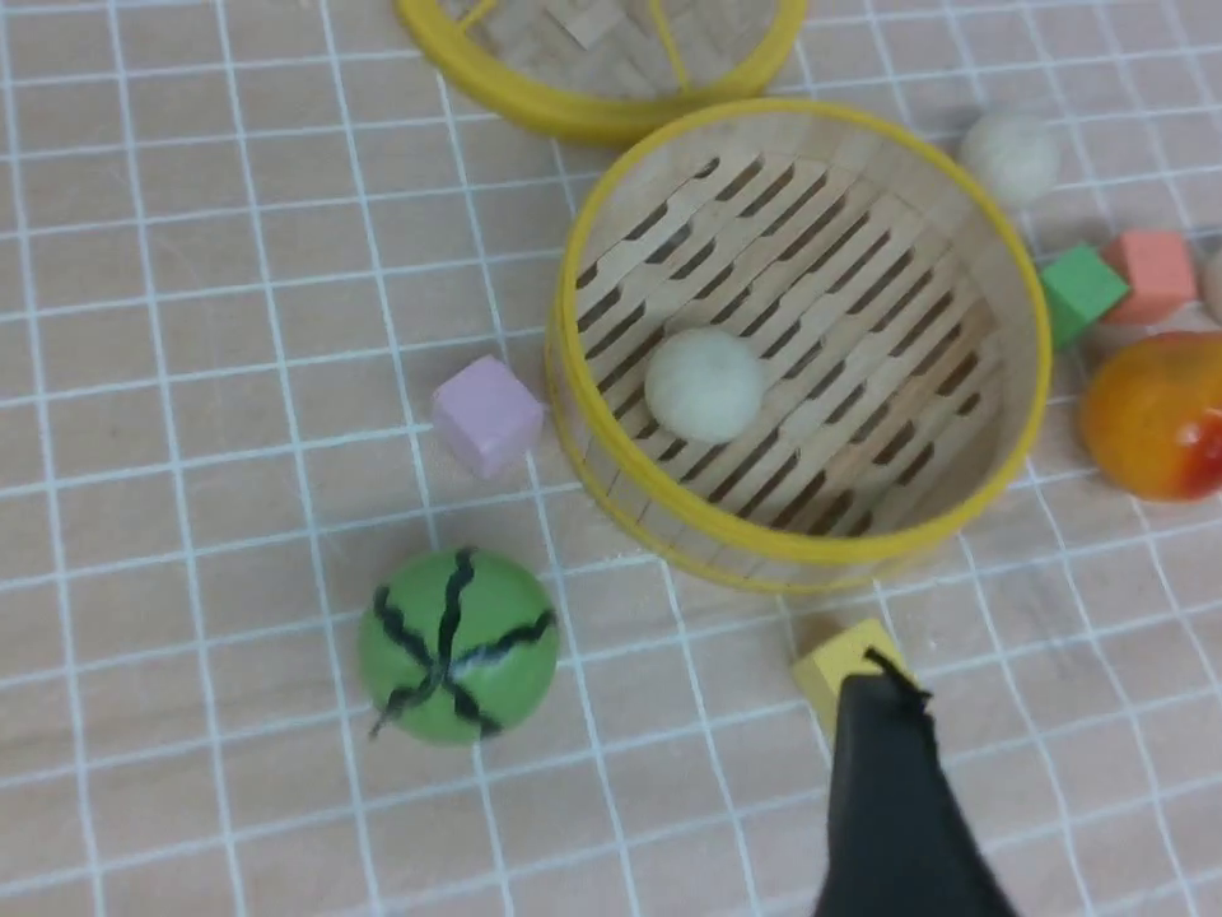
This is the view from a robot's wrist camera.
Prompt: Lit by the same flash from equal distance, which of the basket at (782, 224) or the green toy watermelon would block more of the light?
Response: The basket

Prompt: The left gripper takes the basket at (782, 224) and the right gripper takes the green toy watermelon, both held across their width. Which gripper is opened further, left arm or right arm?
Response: Left arm

